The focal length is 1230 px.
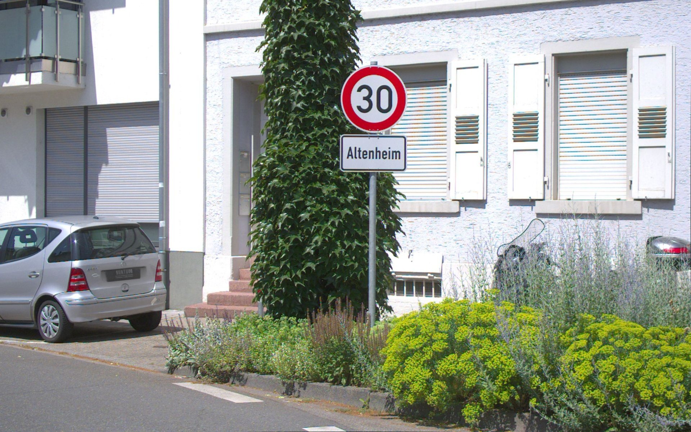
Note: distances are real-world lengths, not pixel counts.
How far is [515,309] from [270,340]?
3002 mm

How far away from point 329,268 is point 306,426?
273cm

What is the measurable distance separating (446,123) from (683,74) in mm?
3406

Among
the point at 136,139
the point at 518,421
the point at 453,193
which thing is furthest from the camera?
the point at 136,139

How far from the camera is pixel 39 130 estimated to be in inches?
837

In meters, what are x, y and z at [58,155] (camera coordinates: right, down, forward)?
(-4.92, -0.97, 21.29)

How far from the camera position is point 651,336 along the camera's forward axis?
28.7ft

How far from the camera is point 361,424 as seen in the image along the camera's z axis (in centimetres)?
937

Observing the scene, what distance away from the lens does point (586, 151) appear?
15978 millimetres

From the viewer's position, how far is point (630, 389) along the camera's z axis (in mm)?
7997

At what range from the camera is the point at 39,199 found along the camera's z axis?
21312mm

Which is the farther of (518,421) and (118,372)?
(118,372)

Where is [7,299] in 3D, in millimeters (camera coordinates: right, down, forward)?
(-4465, 1158, 16371)

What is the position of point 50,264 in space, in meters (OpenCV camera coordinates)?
(-3.75, 0.67, 15.76)

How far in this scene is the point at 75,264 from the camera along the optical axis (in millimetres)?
15406

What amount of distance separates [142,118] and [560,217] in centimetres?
758

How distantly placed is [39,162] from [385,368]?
42.2 ft

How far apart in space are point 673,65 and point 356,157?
595cm

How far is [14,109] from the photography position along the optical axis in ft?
70.9

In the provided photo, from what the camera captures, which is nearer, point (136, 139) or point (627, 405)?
point (627, 405)

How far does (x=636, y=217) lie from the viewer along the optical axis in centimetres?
1543

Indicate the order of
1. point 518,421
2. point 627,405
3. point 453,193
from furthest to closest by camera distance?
point 453,193 > point 518,421 > point 627,405
